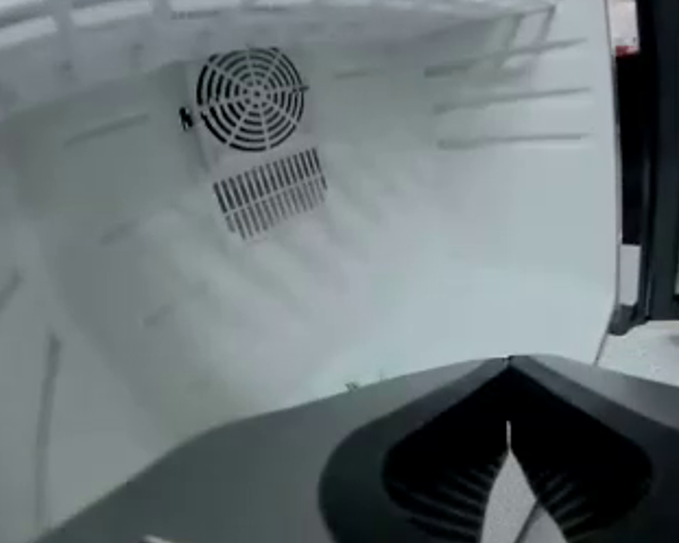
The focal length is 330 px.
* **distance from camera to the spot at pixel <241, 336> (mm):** 275
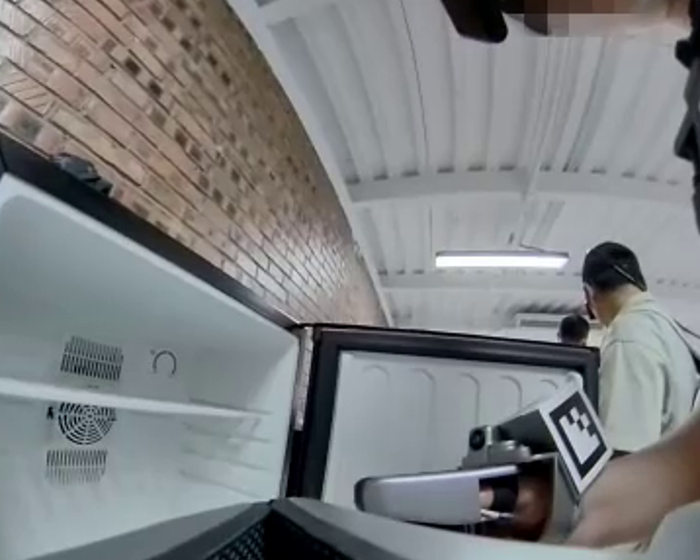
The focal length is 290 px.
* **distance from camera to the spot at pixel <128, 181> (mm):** 490
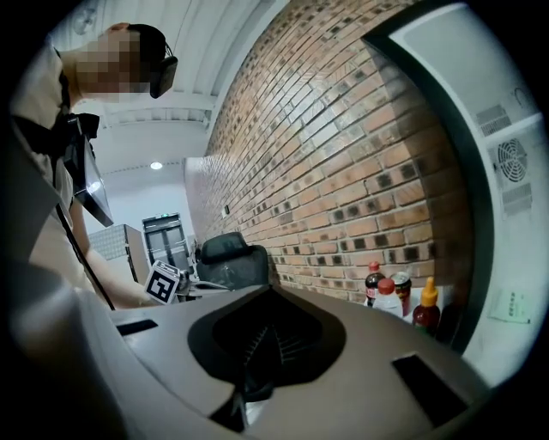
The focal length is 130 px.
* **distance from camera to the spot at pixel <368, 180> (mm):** 339
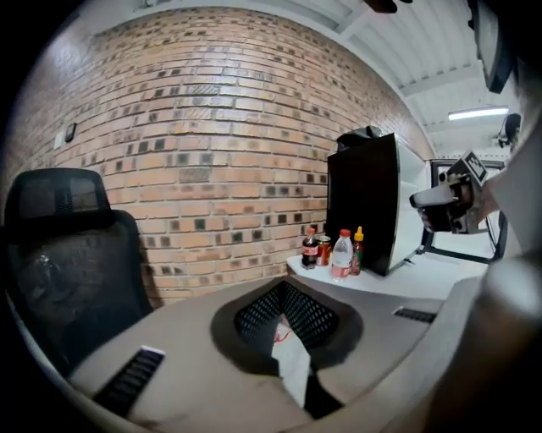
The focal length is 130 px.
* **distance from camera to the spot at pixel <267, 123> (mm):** 460
